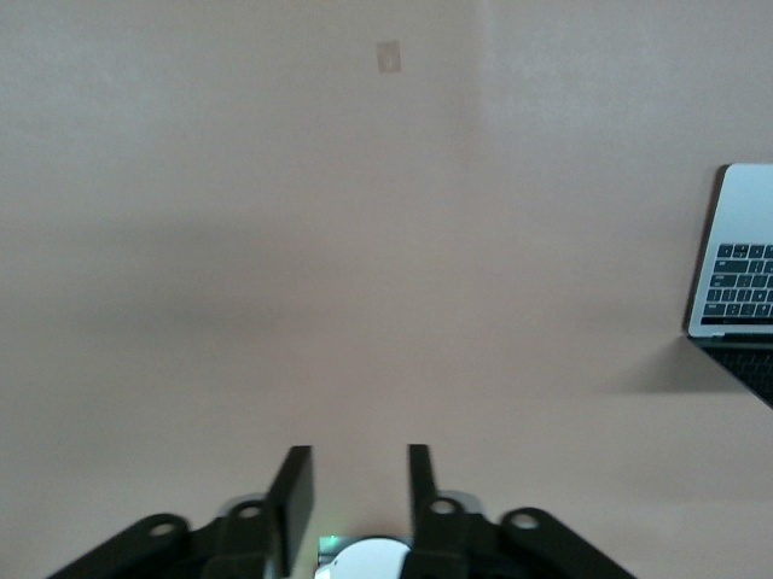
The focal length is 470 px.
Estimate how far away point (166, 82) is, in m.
0.491
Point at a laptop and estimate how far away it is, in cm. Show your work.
Position in the image: (731, 300)
Endpoints: (729, 165), (729, 370)
Span in pixels = 370 - 165 = 205 px
True span ≈ 23.3 cm
Distance from the camera = focal length * true span / span in pixels = 470 * 23.3 / 205 = 53.4 cm
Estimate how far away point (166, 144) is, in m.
0.509
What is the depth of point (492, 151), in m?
0.518
